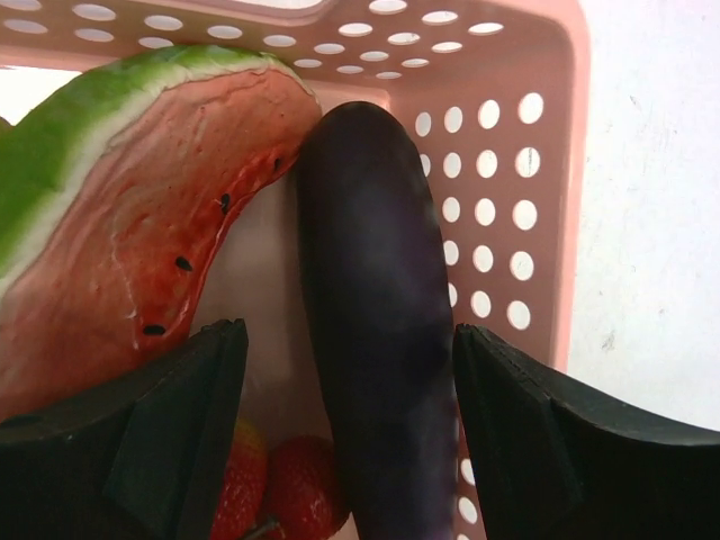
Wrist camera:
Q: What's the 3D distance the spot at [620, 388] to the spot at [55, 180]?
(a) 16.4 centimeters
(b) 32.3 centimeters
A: b
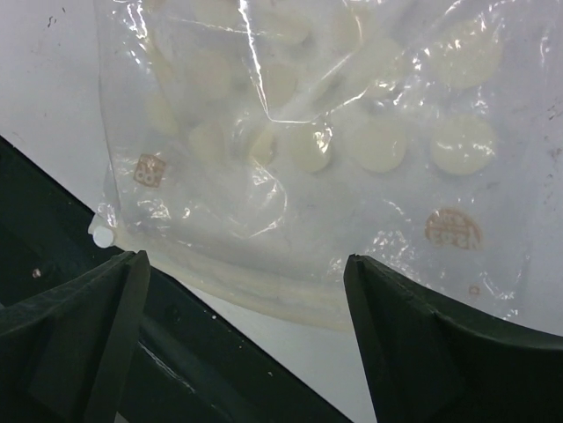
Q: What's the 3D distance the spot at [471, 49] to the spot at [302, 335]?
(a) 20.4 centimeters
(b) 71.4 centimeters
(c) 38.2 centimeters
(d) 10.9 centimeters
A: a
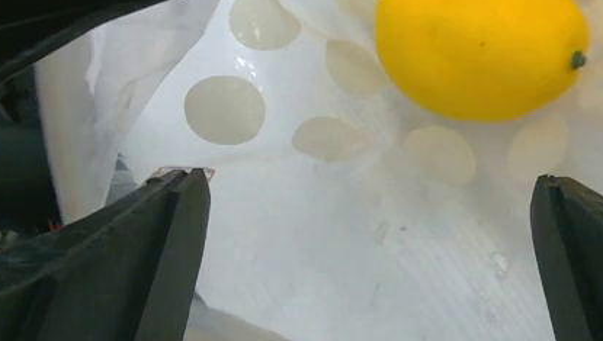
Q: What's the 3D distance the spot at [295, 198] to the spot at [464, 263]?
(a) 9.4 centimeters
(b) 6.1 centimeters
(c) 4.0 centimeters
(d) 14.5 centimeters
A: a
